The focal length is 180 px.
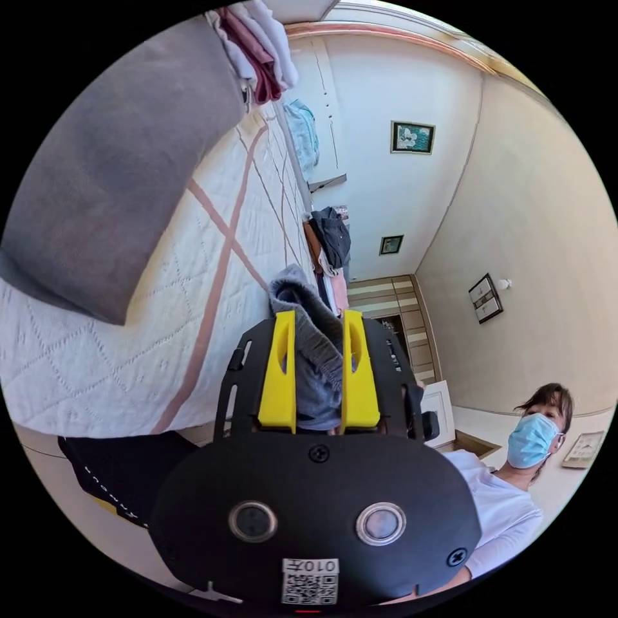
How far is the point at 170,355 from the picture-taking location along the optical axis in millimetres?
107

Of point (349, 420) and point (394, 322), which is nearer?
point (349, 420)

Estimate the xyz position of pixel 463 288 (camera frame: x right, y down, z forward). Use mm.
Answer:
(3051, -543, 2836)

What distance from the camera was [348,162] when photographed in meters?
1.961

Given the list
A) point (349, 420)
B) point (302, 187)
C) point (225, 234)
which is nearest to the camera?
point (349, 420)

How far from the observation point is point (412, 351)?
444.3 centimetres

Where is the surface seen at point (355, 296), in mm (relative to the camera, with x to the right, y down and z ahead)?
(1281, -571, 5227)

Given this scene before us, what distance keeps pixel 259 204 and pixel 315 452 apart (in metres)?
0.352

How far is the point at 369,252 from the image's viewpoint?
398.8 cm

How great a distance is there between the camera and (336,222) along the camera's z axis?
1.062m

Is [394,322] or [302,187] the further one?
[394,322]

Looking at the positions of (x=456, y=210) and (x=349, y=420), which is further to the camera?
(x=456, y=210)

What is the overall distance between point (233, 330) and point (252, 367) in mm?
114

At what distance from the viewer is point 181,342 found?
0.116m

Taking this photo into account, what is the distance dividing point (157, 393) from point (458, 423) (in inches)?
164.36

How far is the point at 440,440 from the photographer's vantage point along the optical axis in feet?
6.700

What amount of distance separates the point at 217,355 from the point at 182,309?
0.060 meters

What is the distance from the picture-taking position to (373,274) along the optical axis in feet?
16.190

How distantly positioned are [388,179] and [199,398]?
3.289 meters

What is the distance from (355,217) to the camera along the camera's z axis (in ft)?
9.742

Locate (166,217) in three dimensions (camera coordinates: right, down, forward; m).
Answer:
(-0.086, -0.058, 0.077)

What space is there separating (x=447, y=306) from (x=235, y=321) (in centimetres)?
464.3

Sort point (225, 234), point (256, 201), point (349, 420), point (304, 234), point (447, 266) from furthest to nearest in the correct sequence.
point (447, 266) > point (304, 234) > point (256, 201) > point (225, 234) > point (349, 420)
